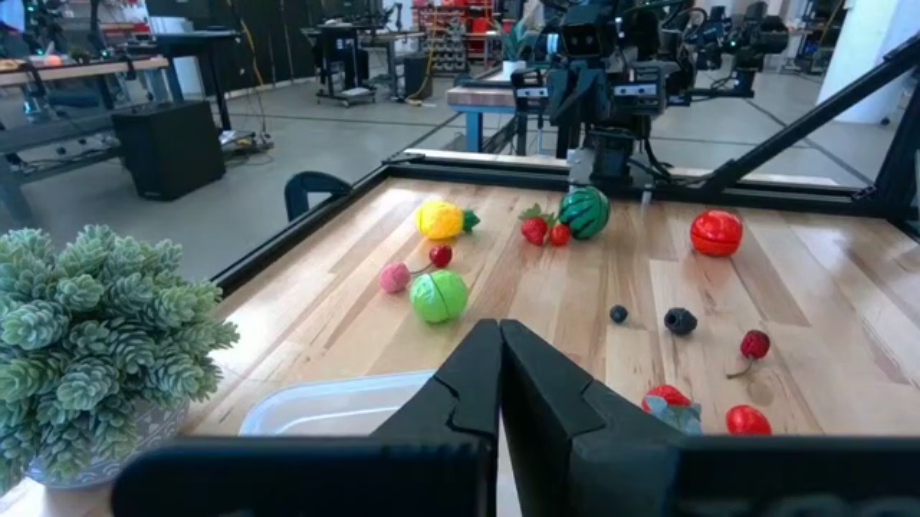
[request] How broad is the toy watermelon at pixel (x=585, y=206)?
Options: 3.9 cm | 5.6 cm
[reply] 5.6 cm
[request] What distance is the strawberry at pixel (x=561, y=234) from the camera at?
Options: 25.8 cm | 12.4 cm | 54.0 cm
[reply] 54.0 cm
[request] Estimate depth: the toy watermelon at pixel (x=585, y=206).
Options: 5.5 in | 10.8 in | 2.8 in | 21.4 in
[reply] 21.4 in
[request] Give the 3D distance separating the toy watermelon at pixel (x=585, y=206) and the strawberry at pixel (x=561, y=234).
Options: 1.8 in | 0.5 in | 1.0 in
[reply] 1.8 in
